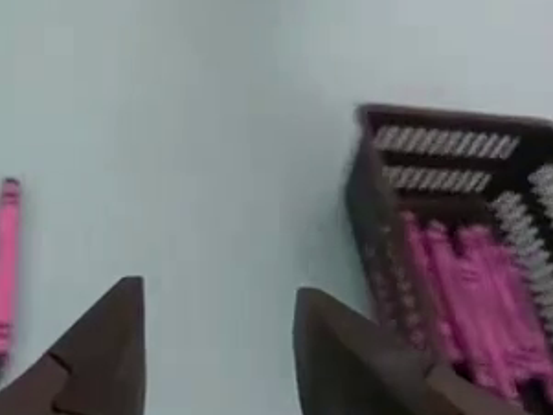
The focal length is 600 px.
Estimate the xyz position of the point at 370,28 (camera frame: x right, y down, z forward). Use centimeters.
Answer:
(6.0, -11.9, 41.3)

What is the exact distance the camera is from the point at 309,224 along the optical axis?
0.975 ft

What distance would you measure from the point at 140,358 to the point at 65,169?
19.9 centimetres

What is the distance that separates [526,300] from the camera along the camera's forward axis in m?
0.300

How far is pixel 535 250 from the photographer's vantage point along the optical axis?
0.312 metres

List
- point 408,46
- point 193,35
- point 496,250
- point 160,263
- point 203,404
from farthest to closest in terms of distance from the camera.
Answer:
point 408,46, point 193,35, point 496,250, point 160,263, point 203,404

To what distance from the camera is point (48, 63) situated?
0.301 metres

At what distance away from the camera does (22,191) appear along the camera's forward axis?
25.2cm

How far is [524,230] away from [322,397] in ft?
0.836

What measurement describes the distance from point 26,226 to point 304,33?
8.79 inches

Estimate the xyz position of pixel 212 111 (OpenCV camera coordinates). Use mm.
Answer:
(-35, -52, 321)

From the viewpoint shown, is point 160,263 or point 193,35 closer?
point 160,263

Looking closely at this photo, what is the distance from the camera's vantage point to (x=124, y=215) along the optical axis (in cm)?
26.4

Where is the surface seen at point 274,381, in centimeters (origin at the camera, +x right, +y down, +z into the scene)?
(-0.1, 7.0, 24.4)

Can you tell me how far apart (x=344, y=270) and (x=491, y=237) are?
8.2 cm

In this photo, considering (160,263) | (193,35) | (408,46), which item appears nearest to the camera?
(160,263)

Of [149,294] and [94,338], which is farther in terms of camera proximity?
[149,294]

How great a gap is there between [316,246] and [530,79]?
0.232 meters

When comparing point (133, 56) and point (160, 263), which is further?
point (133, 56)

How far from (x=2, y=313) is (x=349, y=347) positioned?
0.173 metres

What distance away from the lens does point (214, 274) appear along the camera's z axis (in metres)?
0.263

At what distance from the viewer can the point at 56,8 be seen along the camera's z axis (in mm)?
328

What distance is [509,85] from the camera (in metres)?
0.423
